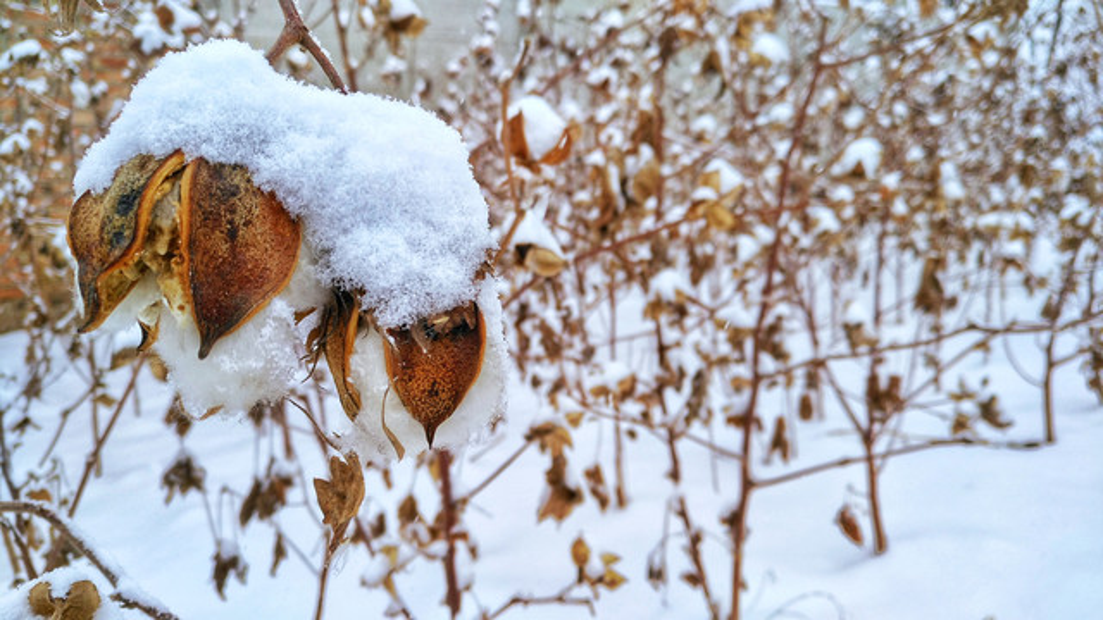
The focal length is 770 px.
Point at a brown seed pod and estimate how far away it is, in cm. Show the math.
Location: (231, 247)
Edge pixels: (228, 164), (233, 329)
Apparent span = √((233 - 228)² + (329 - 164)²) = 165 px
Real span ≈ 3.4 cm
Distance from the camera = focal length · real span / apparent span = 770 · 3.4 / 165 = 15.9 cm
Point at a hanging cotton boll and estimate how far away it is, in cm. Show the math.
Location: (395, 415)
Edge pixels: (338, 441), (507, 350)
Apparent span = √((507 - 338)² + (441 - 350)²) = 192 px
Real span ≈ 4.5 cm
Distance from the camera = focal length · real span / apparent span = 770 · 4.5 / 192 = 18.0 cm
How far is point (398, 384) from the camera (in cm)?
17.0
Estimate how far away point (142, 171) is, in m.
0.164
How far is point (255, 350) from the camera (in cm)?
16.4
